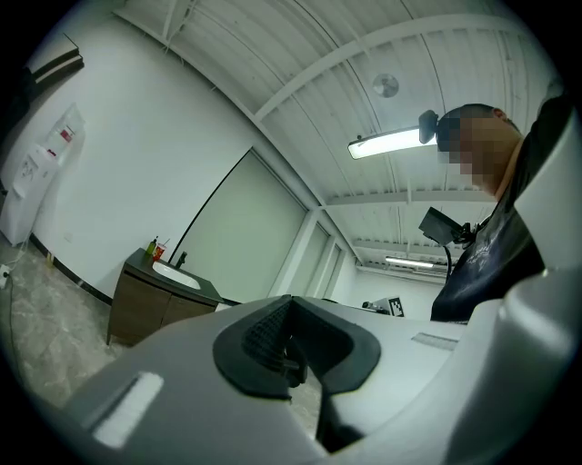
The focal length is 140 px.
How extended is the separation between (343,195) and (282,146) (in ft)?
4.46

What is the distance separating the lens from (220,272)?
1598mm

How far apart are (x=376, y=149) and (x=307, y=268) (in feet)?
7.93

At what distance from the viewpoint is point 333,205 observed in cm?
244.7

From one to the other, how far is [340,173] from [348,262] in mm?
2845

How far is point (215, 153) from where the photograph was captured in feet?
4.36

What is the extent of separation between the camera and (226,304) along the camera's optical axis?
68.85 inches

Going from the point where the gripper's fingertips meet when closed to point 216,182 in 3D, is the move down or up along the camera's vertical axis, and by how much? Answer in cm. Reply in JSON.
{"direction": "up", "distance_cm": 59.7}

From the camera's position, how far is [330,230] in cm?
313.5

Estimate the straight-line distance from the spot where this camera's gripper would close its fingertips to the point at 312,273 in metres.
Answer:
3.04

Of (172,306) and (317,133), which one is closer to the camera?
(172,306)

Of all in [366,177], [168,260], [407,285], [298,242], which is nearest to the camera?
[168,260]

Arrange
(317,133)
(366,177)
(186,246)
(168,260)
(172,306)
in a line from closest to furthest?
1. (172,306)
2. (168,260)
3. (186,246)
4. (317,133)
5. (366,177)

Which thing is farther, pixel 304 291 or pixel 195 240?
pixel 304 291

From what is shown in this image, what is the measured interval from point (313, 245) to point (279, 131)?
87.81 inches

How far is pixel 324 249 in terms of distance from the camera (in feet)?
10.56

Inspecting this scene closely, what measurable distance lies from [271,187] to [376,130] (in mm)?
1602

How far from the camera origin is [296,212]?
251.7 centimetres

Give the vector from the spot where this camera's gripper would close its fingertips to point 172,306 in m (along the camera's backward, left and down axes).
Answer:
(-0.620, 0.856, 0.493)

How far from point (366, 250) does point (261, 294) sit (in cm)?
322.3

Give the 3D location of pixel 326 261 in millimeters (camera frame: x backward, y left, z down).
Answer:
(-3027, -829, 692)

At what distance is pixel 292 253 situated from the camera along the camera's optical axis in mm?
2360

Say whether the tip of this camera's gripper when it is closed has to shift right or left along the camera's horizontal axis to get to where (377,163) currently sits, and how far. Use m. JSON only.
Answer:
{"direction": "right", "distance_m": 1.136}

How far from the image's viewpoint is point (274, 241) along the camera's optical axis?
2.18 metres

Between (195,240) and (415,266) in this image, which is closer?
(195,240)

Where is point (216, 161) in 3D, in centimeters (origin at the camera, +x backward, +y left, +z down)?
(-134.9, 83.1, -79.0)

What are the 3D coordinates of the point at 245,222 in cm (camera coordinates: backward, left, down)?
(-182.3, 60.7, -10.8)
